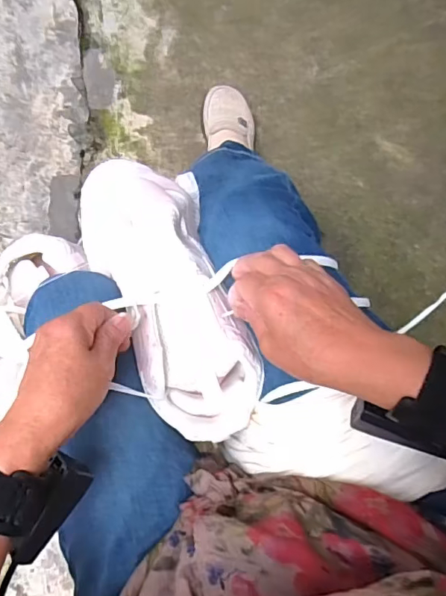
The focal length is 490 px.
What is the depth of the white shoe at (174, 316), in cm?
46.6
